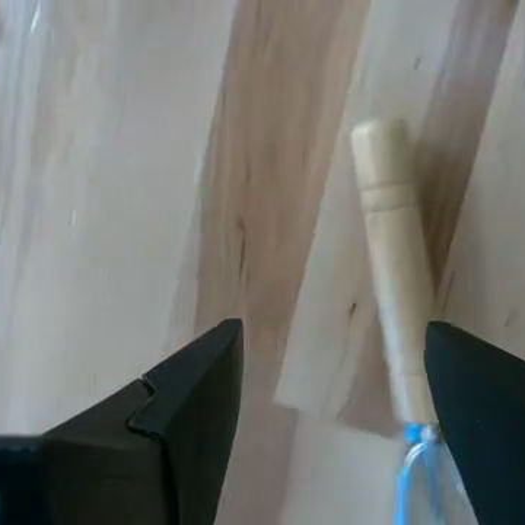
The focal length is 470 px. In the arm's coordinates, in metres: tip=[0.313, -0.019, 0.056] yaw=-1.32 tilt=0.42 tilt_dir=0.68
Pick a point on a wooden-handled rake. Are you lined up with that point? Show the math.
Wooden-handled rake: pixel (394, 263)
Going straight down, the gripper lands at: (349, 327)
Error right in the image ≈ 0.015 m
Error up in the image ≈ 0.021 m
Image right, in the arm's axes = (cos(yaw), sin(yaw)) = (cos(-1.32), sin(-1.32)) = (0.248, -0.969)
Image up, in the arm's axes = (-sin(yaw), cos(yaw)) = (0.969, 0.248)
Move = error right * image right + error up * image up = 0.015 * (0.248, -0.969) + 0.021 * (0.969, 0.248) = (0.024, -0.009) m
Goal = tip + move = (0.313, -0.019) + (0.024, -0.009) = (0.337, -0.028) m
Distance to move = sqrt(0.024^2 + (-0.009)^2) = 0.026 m
Lined up (within 0.02 m)? 0.026 >= 0.02, so no
